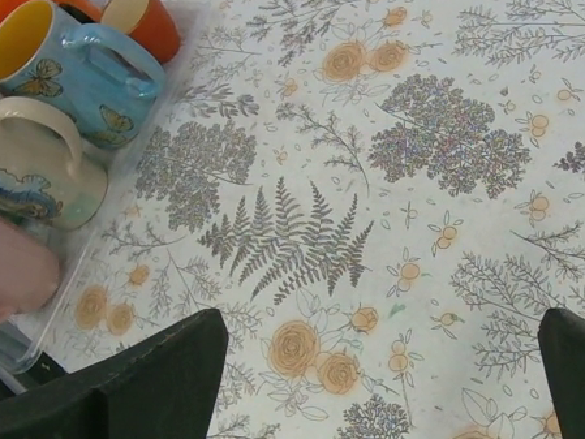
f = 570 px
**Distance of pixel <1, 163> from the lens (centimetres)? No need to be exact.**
about 48 cm

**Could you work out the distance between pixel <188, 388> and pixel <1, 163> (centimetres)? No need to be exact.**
about 42 cm

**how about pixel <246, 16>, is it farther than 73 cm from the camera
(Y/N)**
N

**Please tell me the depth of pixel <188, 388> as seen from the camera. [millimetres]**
about 126 mm

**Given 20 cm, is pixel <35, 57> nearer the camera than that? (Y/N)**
N

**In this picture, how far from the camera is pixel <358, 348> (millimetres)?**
about 367 mm

